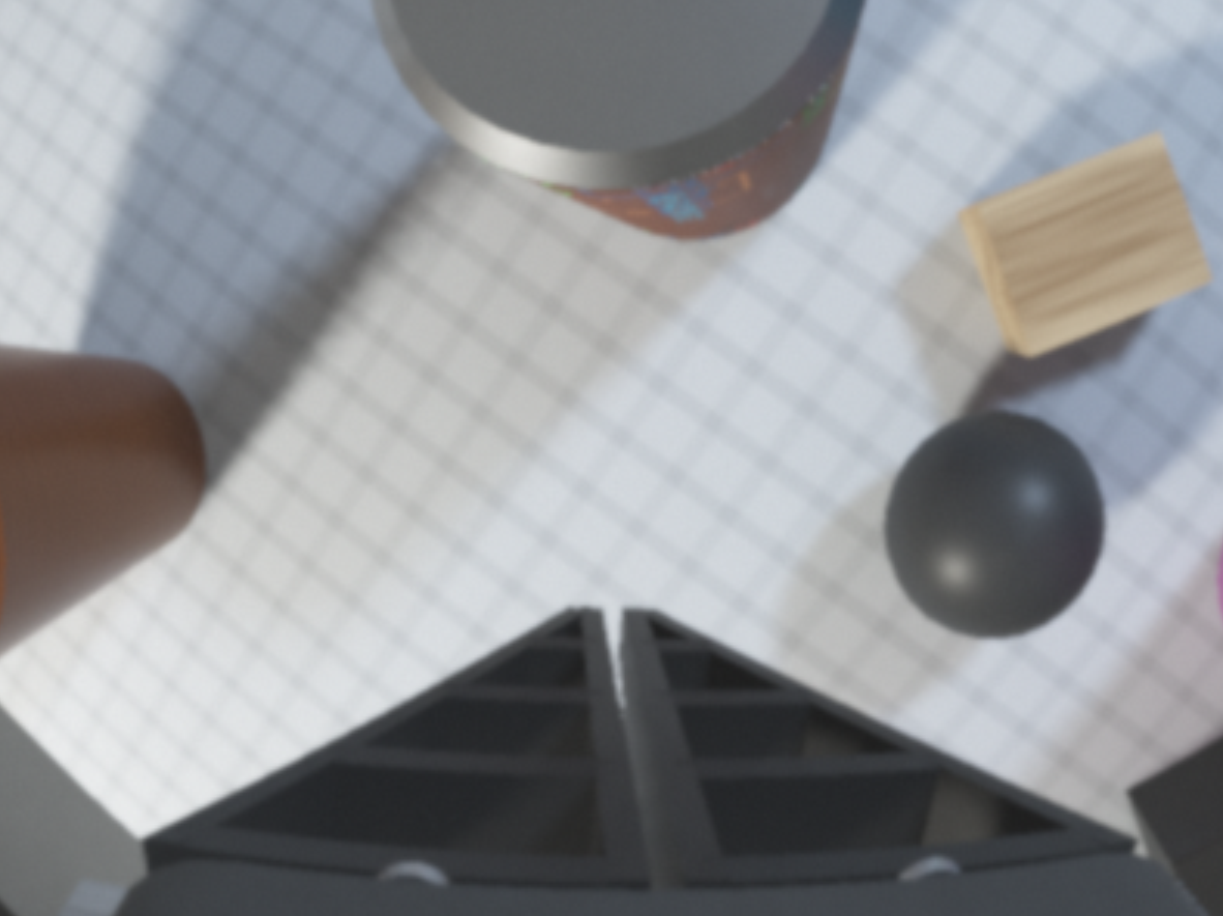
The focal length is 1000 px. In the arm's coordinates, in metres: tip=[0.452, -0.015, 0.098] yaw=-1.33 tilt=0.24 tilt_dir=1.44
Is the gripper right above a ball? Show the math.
Ball: pixel (994, 526)
Spot straight below the gripper: (687, 484)
Offset right in the image ~ 0.064 m
Offset up in the image ~ 0.005 m (measured parallel to the ground, though from here the point appears below the landing spot)
Image right, in the arm's axes = (cos(yaw), sin(yaw)) = (cos(-1.33), sin(-1.33)) = (0.238, -0.971)
Image up, in the arm's axes = (-sin(yaw), cos(yaw)) = (0.971, 0.238)
Move = offset right * image right + offset up * image up = 0.064 * (0.238, -0.971) + 0.005 * (0.971, 0.238) = (0.020, -0.061) m
Goal = tip + move = (0.452, -0.015) + (0.020, -0.061) = (0.472, -0.076) m
Distance to move = sqrt(0.020**2 + (-0.061)**2) = 0.064 m
Lined up (within 0.02 m)? 0.064 >= 0.02, so no
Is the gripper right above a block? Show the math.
Block: pixel (1084, 246)
Spot straight below the gripper: (687, 484)
Offset right in the image ~ 0.087 m
Offset up in the image ~ 0.060 m
Image right, in the arm's axes = (cos(yaw), sin(yaw)) = (cos(-1.33), sin(-1.33)) = (0.238, -0.971)
Image up, in the arm's axes = (-sin(yaw), cos(yaw)) = (0.971, 0.238)
Move = offset right * image right + offset up * image up = 0.087 * (0.238, -0.971) + 0.060 * (0.971, 0.238) = (0.079, -0.070) m
Goal = tip + move = (0.452, -0.015) + (0.079, -0.070) = (0.531, -0.085) m
Distance to move = sqrt(0.079**2 + (-0.070)**2) = 0.106 m
Lined up (within 0.02 m)? 0.106 >= 0.02, so no
